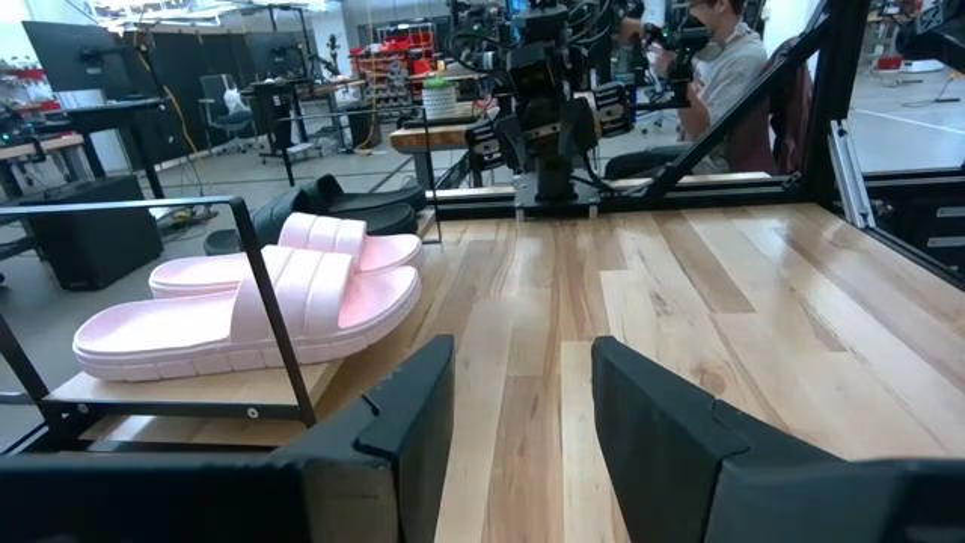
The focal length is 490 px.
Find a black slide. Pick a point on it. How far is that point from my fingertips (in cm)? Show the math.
Where the fingertips would meet: pixel (530, 361), depth ≈ 11.0 cm
Black slide: pixel (333, 202), depth ≈ 64.6 cm
Forward = object depth - fingertip depth = 64.6 - 11.0 = 53.6 cm
Right of the fingertips ≈ -21.1 cm
Down from the fingertips ≈ -11.5 cm
Straight-line distance = √(forward² + right² + down²) = √(53.6² + (-21.1)² + (-11.5)²) = 58.7 cm
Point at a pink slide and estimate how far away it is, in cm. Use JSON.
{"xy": [153, 340], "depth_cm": 34.3}
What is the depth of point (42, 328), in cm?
252.4
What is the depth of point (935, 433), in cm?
30.1
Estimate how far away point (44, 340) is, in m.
2.395
